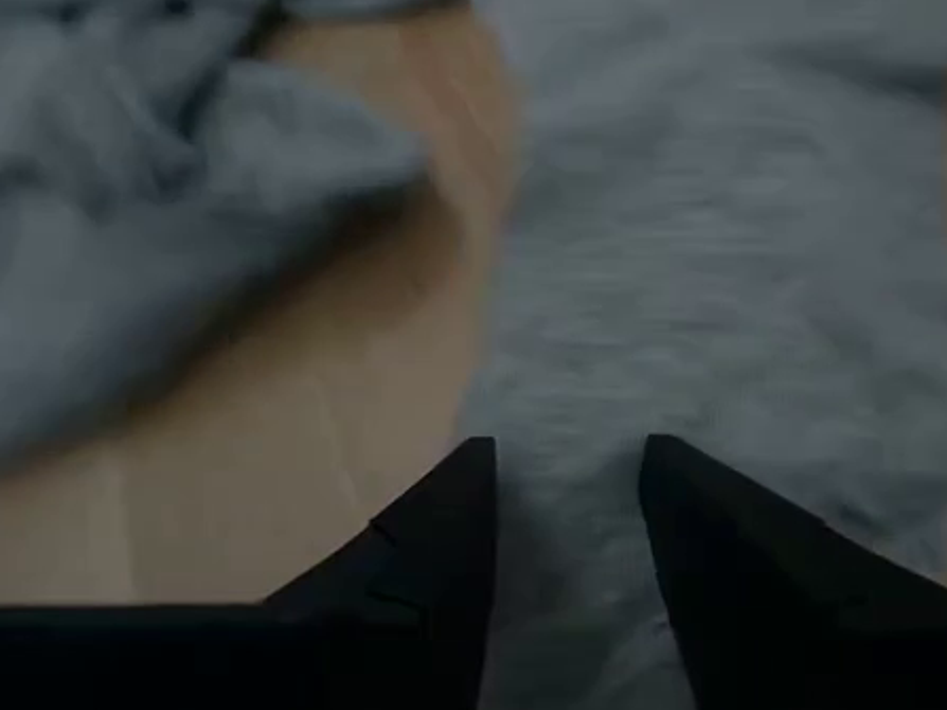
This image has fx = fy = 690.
- In which lateral direction, left or right, does the small grey cloth at (x=87, y=174) sit relative to the gripper?
- left
- how far forward must the claw go to be level with the small grey cloth at (x=87, y=174)
- 1.4 in
